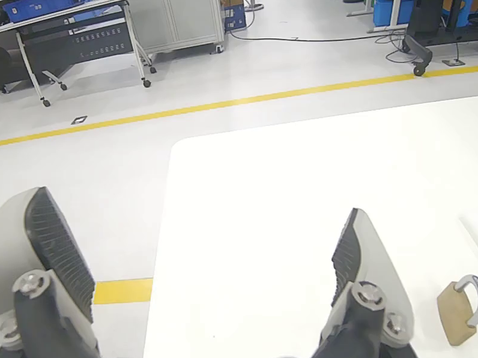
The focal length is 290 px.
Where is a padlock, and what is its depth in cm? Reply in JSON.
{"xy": [465, 310], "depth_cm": 22.3}
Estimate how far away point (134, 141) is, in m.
1.952
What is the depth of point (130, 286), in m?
1.140
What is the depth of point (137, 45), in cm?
258.3
